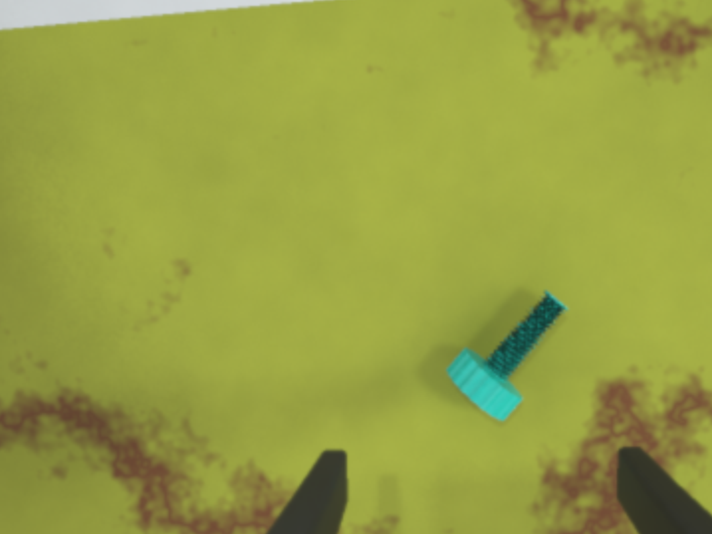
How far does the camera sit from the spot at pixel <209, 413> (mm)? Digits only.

262

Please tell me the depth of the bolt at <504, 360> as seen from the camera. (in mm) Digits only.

226

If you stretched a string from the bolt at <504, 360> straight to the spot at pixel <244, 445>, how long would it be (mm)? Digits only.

112

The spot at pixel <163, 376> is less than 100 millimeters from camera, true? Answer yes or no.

No

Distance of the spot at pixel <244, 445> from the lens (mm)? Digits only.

261

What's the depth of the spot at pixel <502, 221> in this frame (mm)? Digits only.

241

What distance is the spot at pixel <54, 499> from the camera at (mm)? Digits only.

273

